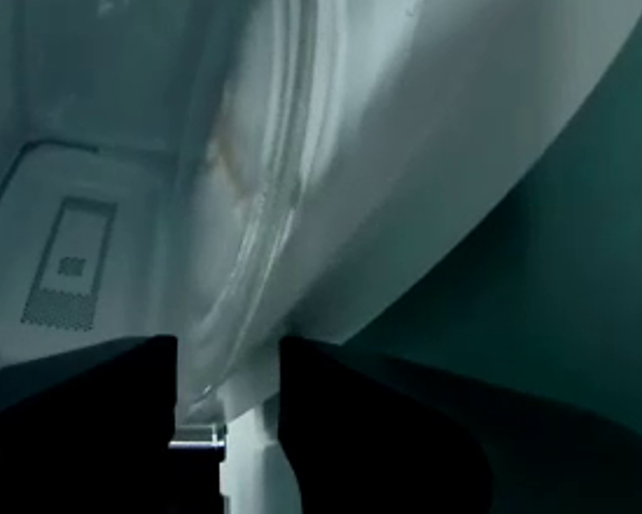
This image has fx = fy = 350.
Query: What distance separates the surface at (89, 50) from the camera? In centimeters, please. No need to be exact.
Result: approximately 22 centimeters
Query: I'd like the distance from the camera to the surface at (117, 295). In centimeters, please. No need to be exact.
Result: approximately 26 centimeters
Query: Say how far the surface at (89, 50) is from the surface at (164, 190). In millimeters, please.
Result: approximately 153 millimeters
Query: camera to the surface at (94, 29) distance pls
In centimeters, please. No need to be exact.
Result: approximately 21 centimeters
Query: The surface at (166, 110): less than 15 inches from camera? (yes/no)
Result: yes
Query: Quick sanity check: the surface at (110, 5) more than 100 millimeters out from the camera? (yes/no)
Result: yes
